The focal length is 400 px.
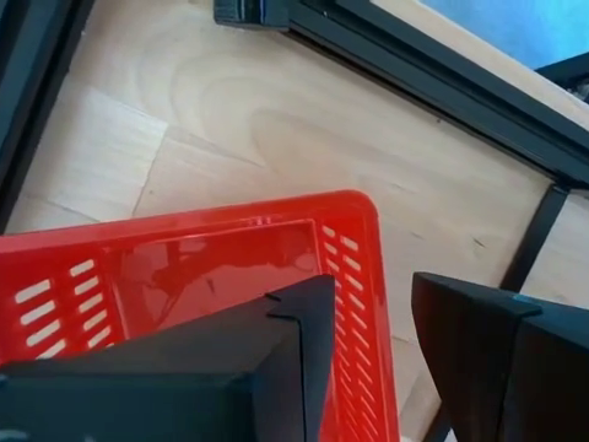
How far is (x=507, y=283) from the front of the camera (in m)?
0.187

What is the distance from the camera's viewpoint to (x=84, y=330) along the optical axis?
0.154m

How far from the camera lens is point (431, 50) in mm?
150

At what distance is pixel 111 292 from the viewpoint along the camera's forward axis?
171 mm

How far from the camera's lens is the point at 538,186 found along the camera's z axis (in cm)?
18.1

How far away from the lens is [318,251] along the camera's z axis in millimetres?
175

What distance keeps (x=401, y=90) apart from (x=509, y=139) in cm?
5.1

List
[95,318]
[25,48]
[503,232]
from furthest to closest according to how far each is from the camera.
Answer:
[503,232]
[95,318]
[25,48]

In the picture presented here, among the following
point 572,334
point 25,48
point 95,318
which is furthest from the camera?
point 95,318

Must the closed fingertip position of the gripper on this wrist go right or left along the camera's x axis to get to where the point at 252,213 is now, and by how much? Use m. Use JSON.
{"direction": "left", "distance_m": 0.033}

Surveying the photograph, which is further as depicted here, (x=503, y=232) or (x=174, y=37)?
(x=503, y=232)

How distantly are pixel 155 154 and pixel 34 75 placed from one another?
0.146ft

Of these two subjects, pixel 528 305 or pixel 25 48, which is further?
pixel 25 48

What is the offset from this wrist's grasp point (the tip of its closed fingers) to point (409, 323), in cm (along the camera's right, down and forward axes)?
(3.5, 2.9, 8.0)

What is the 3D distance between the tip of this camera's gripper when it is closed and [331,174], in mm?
74

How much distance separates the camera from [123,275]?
0.172 m

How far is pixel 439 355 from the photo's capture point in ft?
0.259

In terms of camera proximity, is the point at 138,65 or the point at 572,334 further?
the point at 138,65

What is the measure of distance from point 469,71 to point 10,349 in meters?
0.182

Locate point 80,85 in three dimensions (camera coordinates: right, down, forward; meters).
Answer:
(-0.079, -0.050, 0.156)

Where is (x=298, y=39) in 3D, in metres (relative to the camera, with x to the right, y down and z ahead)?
(0.002, -0.071, 0.158)

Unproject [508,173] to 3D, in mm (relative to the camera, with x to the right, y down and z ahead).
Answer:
(101, -22, 178)

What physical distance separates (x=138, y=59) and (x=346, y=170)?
9.1 cm

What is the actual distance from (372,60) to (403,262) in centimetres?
8.8

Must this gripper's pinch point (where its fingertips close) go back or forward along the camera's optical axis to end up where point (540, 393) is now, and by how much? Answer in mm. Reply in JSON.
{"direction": "back", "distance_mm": 62}

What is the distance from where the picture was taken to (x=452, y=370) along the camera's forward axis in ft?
0.239
